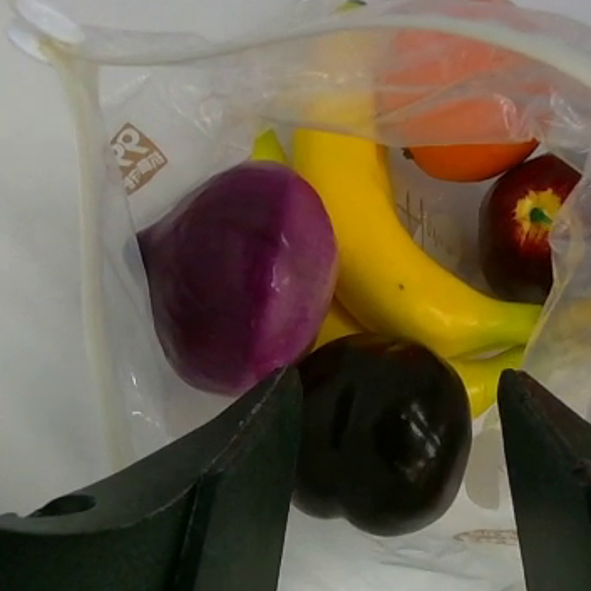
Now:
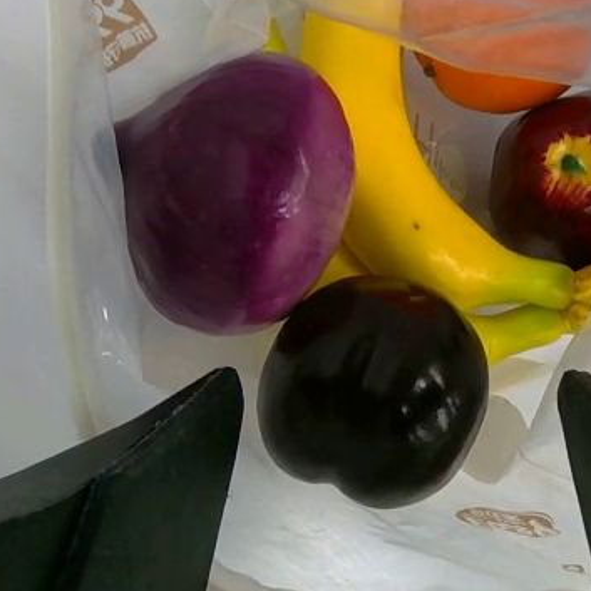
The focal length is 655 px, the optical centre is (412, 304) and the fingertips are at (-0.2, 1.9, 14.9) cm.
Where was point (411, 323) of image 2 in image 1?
[390, 369]
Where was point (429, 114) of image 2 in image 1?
[418, 191]
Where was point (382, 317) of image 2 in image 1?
[366, 366]
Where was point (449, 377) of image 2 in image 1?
[431, 414]
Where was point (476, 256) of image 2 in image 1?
[460, 307]
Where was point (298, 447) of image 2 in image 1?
[308, 487]
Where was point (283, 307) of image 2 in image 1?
[282, 366]
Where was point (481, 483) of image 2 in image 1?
[486, 509]
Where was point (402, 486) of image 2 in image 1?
[400, 513]
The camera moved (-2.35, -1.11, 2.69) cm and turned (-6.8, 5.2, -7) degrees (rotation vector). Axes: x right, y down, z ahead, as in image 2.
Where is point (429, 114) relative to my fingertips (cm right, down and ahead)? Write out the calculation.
Match in image 1: (418, 191)
Lens distortion: small
With the camera's turn undone = (418, 191) rotated by (6.8, -5.2, 7) degrees = (377, 107)
Shift in x = 377 - 429 = -52 px
Pixels from centre = 377 - 412 = -35 px
Depth = (focal length * move right - pixels from centre * move ahead) / shift = (655 * (-2.35) - (-35) * 2.69) / (-52) = (-1539.25 - (-94.15)) / (-52) = -1445.1 / (-52) = 27.8 cm
Right of the camera = (x - centre x) * depth / focal length = (429 - 412) * 27.8 / 655 = 0.7 cm
Down from the camera = (y - centre y) * depth / focal length = (114 - 304) * 27.8 / 655 = -8.1 cm
Offset = (right, down, depth) - fingertips = (0.7, -8.1, 27.8) - (-0.2, 1.9, 14.9) = (0.9, -10.0, 12.9) cm
Would the fingertips close on that exact spot? no
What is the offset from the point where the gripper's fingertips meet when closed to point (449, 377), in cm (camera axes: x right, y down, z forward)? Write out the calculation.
Match in image 1: (431, 414)
Lens distortion: small
With the camera's turn undone = (431, 414) rotated by (6.8, -5.2, 7) degrees = (363, 333)
Shift in x = 363 - 449 = -86 px
Pixels from centre = 363 - 412 = -49 px
Depth = (focal length * move right - pixels from centre * move ahead) / shift = (655 * (-2.35) - (-49) * 2.69) / (-86) = (-1539.25 - (-131.81)) / (-86) = -1407.44 / (-86) = 16.4 cm
Right of the camera = (x - centre x) * depth / focal length = (449 - 412) * 16.4 / 655 = 0.9 cm
Down from the camera = (y - centre y) * depth / focal length = (377 - 304) * 16.4 / 655 = 1.8 cm
Offset = (right, down, depth) - fingertips = (0.9, 1.8, 16.4) - (-0.2, 1.9, 14.9) = (1.1, -0.1, 1.5) cm
Would the fingertips close on that exact spot? maybe
